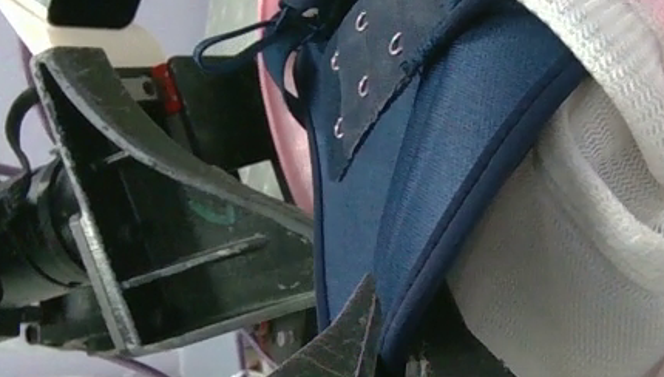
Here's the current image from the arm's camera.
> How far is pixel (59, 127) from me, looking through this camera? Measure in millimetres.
Around 222 millimetres
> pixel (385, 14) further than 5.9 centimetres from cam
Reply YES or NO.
YES
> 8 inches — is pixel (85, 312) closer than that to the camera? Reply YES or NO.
NO
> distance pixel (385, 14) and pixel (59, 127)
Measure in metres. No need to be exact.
Around 0.13 metres
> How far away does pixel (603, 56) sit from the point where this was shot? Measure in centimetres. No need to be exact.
Around 9 centimetres
